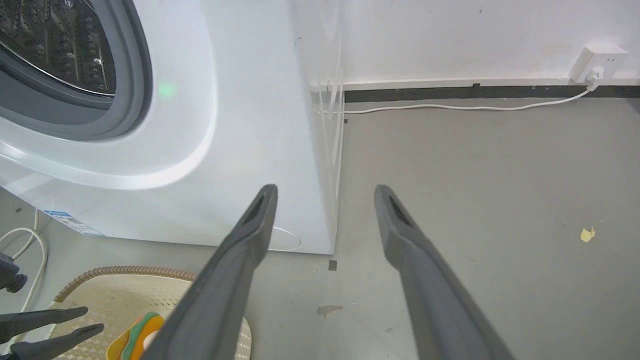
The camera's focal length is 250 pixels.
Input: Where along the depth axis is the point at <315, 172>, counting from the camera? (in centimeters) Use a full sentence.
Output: The depth of the point at <315, 172> is 27.5 cm.
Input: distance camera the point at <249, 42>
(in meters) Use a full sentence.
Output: The z-distance from the camera to the point at <249, 42> is 0.171 m.
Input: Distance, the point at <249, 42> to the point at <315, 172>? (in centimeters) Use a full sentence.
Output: The vector from the point at <249, 42> to the point at <315, 172> has a length of 14.5 cm.
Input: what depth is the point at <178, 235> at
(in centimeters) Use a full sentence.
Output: The point at <178, 235> has a depth from the camera of 48.3 cm.
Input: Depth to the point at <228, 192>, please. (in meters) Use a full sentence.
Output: Measured from the camera, the point at <228, 192> is 0.329 m away.
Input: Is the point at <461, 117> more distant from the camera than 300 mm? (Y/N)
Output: Y
